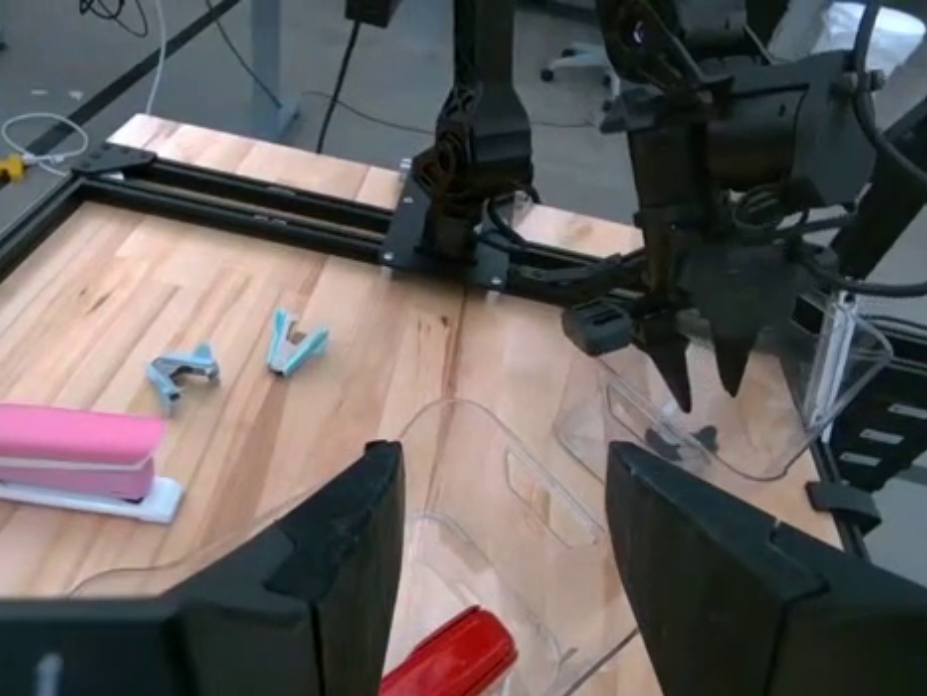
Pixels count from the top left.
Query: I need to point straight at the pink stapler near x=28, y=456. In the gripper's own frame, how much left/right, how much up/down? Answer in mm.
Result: 257 millimeters left and 122 millimeters down
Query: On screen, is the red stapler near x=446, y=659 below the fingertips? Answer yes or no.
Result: Yes
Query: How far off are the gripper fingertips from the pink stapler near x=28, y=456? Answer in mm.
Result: Approximately 368 millimeters
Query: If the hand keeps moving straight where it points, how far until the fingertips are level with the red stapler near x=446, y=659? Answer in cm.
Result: Approximately 17.1 centimeters
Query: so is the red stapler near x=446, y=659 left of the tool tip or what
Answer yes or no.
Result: Yes
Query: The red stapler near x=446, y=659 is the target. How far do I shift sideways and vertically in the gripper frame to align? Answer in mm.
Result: 13 millimeters left and 208 millimeters down
